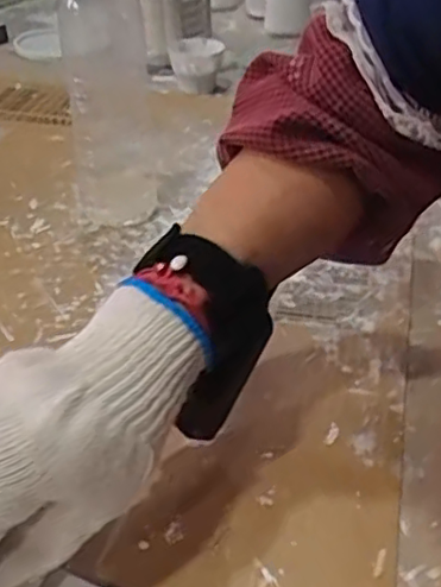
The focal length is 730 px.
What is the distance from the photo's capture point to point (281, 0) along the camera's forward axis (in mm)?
1018

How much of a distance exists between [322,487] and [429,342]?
0.147 meters

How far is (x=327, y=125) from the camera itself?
1.055ft

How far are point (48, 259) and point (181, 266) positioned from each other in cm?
26.2

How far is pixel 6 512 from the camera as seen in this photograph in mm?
253

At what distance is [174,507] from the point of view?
0.348 meters

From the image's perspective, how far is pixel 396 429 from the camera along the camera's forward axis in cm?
38.9

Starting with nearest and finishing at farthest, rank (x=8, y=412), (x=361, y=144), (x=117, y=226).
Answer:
1. (x=8, y=412)
2. (x=361, y=144)
3. (x=117, y=226)

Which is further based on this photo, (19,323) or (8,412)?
(19,323)

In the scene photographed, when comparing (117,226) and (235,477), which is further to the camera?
(117,226)

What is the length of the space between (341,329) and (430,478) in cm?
12.0

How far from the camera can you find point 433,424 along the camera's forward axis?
1.297ft

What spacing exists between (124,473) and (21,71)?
709mm

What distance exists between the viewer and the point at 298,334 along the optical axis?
0.457 metres

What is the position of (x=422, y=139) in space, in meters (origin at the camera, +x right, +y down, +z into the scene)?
(0.091, -0.069, 0.323)

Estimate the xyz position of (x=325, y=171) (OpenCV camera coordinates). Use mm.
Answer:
(47, -55, 325)

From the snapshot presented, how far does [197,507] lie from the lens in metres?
0.349

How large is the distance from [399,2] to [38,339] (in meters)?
0.284

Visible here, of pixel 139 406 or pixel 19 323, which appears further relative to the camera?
pixel 19 323

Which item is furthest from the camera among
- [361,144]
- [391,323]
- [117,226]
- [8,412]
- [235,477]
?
[117,226]

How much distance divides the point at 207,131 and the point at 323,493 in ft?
1.512

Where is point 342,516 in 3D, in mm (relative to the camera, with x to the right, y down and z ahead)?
(58, 105, 341)

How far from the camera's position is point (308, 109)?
322 millimetres
